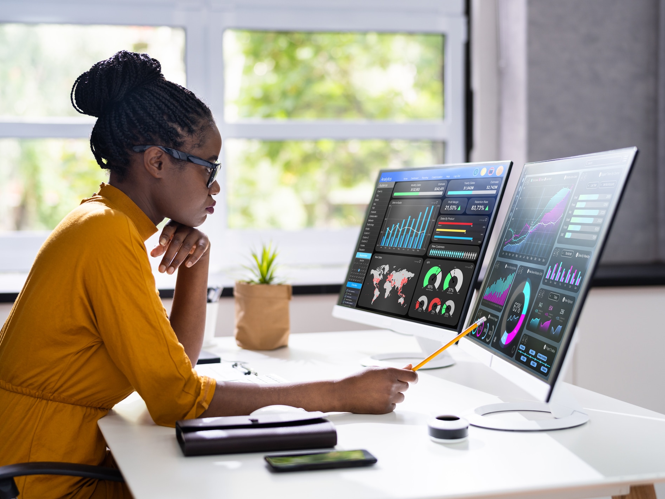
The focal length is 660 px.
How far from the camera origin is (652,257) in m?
2.96

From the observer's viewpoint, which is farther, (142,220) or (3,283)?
(3,283)

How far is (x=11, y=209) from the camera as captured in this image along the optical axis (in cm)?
266

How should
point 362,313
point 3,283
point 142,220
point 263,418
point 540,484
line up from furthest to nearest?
point 3,283 → point 362,313 → point 142,220 → point 263,418 → point 540,484

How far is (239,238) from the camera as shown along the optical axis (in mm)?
2809

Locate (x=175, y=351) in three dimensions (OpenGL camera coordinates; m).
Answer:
(-0.27, -0.17, -1.12)

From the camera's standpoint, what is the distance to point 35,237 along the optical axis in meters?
2.66

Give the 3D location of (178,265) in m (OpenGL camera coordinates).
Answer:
(-0.38, -0.04, -1.61)

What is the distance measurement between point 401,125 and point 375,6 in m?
0.52

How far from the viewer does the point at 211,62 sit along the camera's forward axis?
2.73 metres

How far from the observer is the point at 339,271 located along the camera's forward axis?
2839mm

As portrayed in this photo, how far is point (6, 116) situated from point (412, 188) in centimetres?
182

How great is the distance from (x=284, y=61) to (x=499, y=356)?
2.03 m

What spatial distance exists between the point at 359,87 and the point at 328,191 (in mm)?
486

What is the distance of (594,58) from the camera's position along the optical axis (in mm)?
2840

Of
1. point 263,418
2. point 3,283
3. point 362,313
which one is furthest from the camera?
point 3,283

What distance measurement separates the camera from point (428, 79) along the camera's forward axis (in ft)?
9.93

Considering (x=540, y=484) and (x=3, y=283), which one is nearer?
(x=540, y=484)

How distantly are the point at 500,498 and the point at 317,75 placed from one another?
232 centimetres

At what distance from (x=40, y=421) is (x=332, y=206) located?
2004 mm

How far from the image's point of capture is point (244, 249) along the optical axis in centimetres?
280

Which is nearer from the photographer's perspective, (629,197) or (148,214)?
(148,214)

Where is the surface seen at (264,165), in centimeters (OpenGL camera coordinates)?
(-30, 37, -287)
